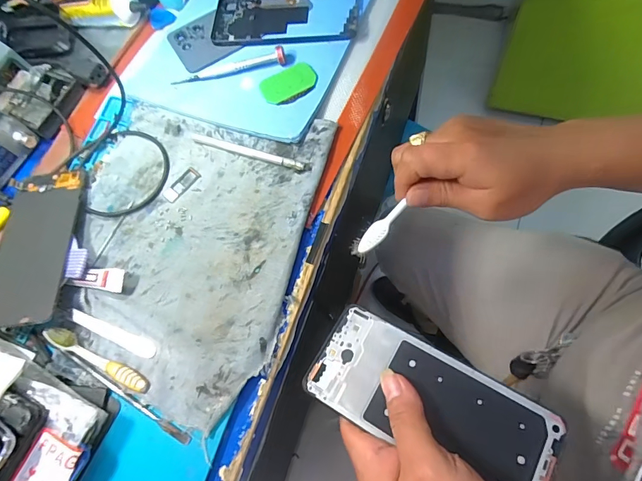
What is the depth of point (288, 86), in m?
0.392
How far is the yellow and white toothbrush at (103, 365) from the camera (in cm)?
32.0
